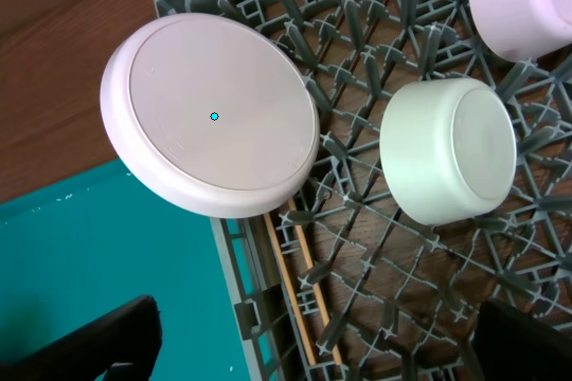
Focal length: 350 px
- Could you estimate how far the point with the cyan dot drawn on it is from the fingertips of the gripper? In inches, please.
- Around 8.2 inches
